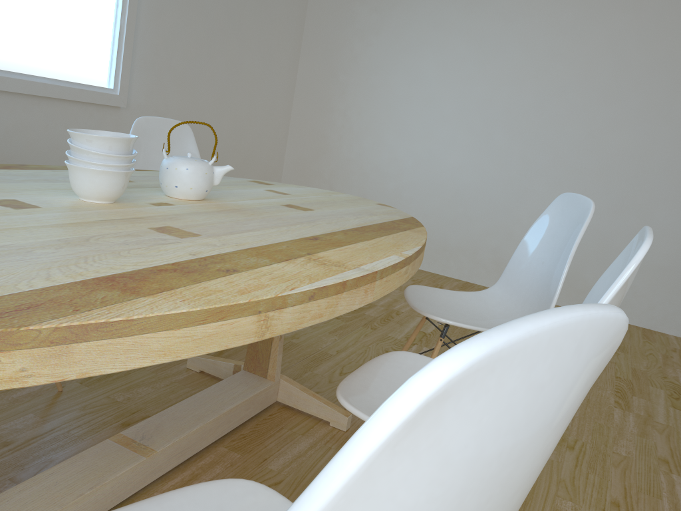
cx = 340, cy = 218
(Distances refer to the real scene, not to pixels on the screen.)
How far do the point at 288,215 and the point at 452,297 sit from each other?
2.58ft

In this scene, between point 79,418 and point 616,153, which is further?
point 616,153

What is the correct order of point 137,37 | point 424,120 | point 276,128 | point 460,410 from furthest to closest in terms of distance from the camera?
1. point 276,128
2. point 424,120
3. point 137,37
4. point 460,410

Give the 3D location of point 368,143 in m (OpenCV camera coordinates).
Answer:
(0.23, -0.61, 4.77)

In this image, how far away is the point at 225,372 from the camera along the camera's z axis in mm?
2157

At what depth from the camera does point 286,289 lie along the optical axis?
91 cm

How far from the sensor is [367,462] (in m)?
0.26

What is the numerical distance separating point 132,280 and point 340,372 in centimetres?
173

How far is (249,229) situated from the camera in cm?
132

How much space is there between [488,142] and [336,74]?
138cm

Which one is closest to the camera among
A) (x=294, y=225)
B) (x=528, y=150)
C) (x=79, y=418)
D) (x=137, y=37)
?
(x=294, y=225)

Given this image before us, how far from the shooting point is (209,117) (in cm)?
410

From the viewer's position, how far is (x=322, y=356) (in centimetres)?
256

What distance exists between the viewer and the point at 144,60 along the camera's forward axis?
347 cm

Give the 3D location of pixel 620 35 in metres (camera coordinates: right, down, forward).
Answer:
(1.87, -1.22, 3.94)

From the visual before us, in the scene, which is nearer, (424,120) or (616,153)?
(616,153)

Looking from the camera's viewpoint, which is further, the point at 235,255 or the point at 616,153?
the point at 616,153

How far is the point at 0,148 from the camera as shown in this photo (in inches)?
110

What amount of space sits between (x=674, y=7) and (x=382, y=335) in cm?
287

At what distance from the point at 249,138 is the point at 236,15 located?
918 mm

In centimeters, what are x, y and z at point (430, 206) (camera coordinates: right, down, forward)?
(70, -9, 458)

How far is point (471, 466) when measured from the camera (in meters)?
0.31

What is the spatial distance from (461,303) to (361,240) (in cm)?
78
